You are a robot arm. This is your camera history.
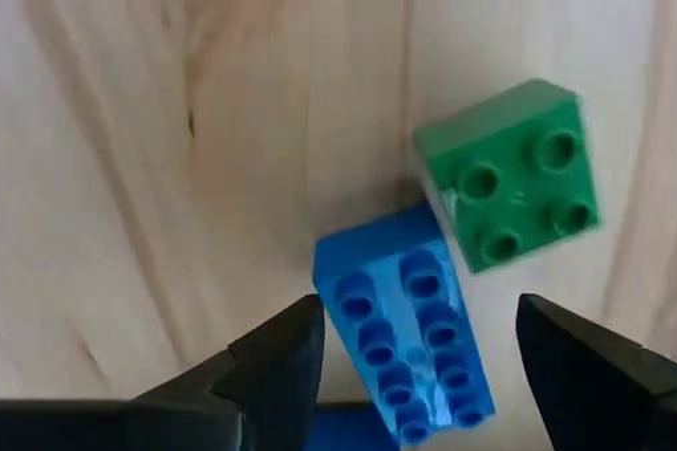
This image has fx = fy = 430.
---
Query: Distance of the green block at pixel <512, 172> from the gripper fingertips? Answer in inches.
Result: 1.7 in
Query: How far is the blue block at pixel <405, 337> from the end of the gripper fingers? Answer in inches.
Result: 0.3 in
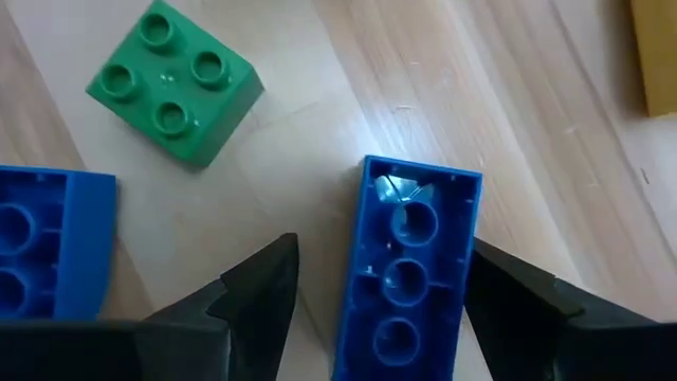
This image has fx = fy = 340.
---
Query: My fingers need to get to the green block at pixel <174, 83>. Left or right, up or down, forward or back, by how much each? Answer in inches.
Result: Left 2.1 in; up 2.0 in; back 0.3 in
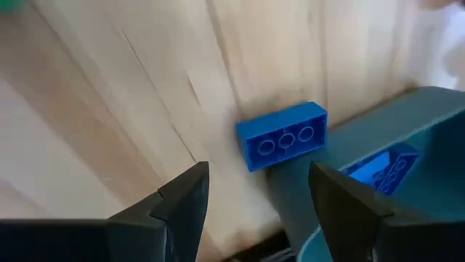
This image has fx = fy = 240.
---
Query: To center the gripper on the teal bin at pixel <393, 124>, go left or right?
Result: Right
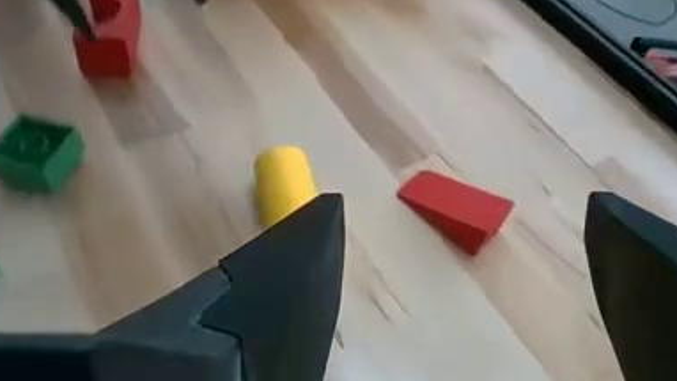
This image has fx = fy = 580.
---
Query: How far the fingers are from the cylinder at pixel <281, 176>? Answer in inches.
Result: 8.3 in
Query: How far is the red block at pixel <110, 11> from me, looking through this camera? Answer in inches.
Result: 15.0 in
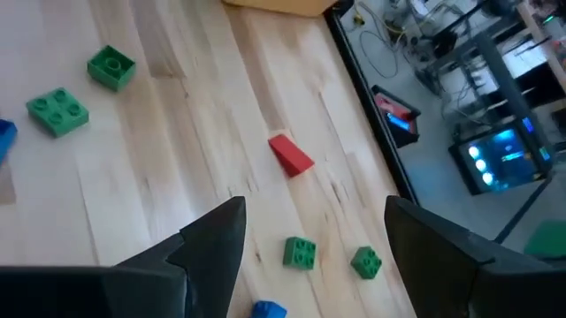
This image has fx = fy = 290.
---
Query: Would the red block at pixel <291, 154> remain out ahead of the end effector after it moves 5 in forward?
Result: Yes
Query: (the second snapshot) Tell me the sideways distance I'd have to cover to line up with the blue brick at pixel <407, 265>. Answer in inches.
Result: Right 0.2 in
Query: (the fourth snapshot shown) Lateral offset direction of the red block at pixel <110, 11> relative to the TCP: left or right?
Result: Left
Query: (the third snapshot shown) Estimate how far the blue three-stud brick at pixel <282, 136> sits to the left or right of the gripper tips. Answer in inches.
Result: Right 0.9 in
